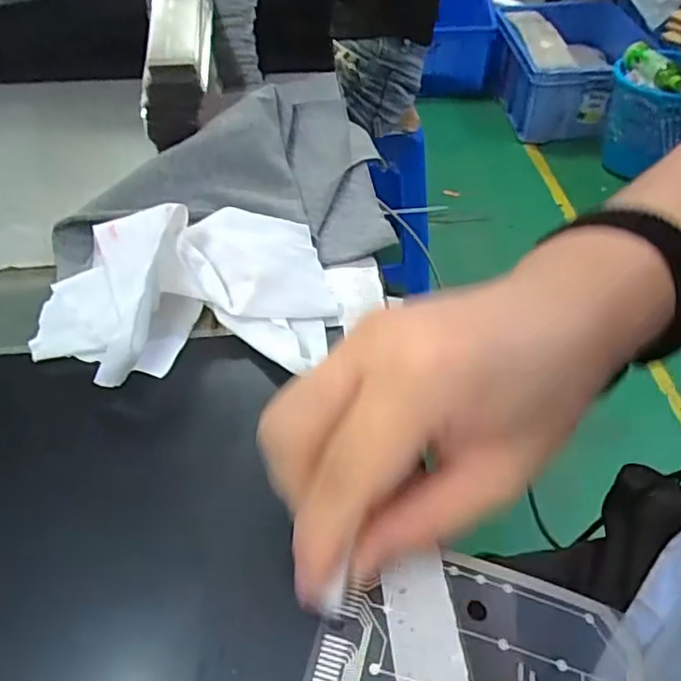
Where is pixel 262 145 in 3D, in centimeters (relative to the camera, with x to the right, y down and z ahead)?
(-4.6, -11.4, 35.6)

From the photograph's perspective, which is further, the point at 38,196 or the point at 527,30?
the point at 527,30

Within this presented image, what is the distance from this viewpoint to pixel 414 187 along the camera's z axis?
4.358 feet

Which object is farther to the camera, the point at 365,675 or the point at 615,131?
the point at 615,131

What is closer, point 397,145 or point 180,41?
point 180,41

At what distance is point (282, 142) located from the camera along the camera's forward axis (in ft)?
1.224

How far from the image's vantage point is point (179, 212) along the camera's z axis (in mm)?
266

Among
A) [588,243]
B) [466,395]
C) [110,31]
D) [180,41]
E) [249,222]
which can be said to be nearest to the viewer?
[466,395]

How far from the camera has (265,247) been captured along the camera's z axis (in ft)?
0.985

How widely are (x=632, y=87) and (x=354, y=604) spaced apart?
84.90 inches

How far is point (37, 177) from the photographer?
0.384 meters

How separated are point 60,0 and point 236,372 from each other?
1.105ft

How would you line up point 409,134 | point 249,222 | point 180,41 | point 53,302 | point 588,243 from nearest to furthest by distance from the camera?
point 588,243, point 53,302, point 249,222, point 180,41, point 409,134

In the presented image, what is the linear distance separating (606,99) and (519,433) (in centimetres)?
251.3

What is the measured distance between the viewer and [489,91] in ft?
8.131

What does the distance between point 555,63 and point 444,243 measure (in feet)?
3.879

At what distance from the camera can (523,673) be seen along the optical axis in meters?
0.191

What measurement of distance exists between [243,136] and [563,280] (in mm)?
208

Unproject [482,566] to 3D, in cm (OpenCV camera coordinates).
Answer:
(5.0, 7.9, 21.4)

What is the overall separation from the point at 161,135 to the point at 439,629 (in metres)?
0.319

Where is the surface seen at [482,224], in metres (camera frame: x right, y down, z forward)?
(0.435, -0.356, 1.888)

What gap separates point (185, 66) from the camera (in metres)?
0.354

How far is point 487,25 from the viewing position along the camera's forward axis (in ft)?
7.768
